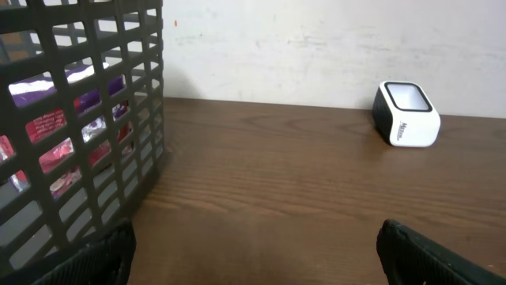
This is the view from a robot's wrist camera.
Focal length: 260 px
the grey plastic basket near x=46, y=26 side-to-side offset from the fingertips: 11.4 cm to the left.
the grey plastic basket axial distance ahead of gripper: 8.2 cm.
